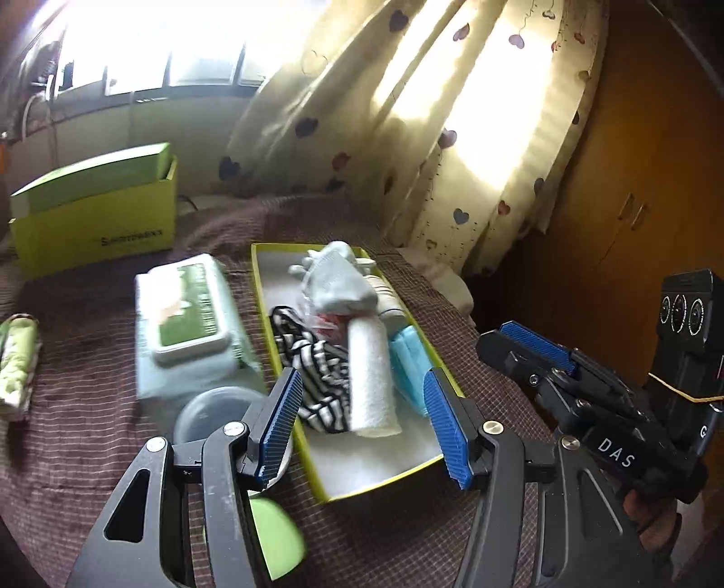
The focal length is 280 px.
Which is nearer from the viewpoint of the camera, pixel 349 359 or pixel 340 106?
pixel 349 359

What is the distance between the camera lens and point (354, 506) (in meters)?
0.171

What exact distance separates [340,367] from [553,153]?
0.864 metres

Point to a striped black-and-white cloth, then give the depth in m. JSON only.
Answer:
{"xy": [312, 362], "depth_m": 0.213}

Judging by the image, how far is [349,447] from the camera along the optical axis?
0.676ft

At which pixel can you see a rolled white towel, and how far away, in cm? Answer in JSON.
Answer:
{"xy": [371, 375], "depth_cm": 21.8}

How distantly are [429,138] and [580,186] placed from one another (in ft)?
1.872

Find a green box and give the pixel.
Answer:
(94, 217)

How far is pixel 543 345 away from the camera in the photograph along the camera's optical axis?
15.7cm

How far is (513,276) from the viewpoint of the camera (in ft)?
2.957

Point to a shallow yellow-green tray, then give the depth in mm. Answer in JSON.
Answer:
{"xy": [332, 461], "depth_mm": 193}

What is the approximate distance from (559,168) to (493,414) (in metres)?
0.820

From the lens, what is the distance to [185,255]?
0.968 ft

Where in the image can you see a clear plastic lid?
[212,412]

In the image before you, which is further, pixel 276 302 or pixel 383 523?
pixel 276 302

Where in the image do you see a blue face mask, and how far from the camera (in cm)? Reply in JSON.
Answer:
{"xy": [409, 362], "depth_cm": 24.7}

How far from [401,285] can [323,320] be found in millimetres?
183

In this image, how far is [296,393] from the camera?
108 millimetres

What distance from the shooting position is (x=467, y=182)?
2.259 ft

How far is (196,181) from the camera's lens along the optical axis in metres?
0.438

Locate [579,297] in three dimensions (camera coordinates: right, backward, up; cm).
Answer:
(71.9, -70.7, 2.1)

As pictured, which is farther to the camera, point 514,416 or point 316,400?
point 514,416

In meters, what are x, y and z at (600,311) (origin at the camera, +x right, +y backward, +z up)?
(0.767, -0.645, -0.025)
